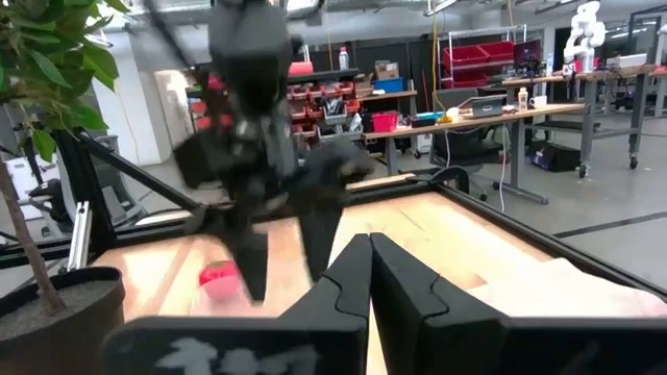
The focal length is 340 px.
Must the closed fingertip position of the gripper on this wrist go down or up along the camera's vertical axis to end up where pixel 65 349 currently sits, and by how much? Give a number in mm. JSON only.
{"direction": "down", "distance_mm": 121}

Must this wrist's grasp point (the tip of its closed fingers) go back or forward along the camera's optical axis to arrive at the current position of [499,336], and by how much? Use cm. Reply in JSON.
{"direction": "back", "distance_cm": 7.4}

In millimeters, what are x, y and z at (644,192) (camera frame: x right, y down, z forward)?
(2505, 25, 2704)

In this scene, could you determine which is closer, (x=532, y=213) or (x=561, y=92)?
(x=532, y=213)

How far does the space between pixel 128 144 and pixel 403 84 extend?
152.60 inches

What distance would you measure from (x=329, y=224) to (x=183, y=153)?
0.12m

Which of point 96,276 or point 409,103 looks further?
point 409,103

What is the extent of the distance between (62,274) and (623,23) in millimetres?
5472

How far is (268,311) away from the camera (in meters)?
0.42

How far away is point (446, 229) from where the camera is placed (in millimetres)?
587

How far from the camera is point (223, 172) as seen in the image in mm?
252

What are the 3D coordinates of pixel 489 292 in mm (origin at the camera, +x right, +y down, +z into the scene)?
(174, 117, 379)

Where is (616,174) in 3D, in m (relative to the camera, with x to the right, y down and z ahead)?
(2.679, -0.139, 3.180)

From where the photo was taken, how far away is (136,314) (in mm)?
453

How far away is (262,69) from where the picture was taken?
0.26 m

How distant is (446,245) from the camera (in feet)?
1.74

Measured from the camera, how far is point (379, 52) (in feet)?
13.08

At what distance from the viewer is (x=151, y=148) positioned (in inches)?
190.99

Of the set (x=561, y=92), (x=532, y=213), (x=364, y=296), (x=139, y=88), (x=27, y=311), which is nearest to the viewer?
(x=364, y=296)

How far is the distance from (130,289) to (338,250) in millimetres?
331

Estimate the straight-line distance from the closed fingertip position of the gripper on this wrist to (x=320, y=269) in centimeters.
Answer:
15.1

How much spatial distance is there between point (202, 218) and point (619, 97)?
218.86 inches

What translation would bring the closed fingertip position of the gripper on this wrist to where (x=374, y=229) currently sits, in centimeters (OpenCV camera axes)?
(6.2, 5.7, 51.7)

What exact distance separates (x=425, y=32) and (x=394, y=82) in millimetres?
1490

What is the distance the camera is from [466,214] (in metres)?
0.64

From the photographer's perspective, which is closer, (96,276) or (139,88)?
(96,276)

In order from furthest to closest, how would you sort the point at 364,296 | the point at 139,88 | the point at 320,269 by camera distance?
1. the point at 139,88
2. the point at 320,269
3. the point at 364,296
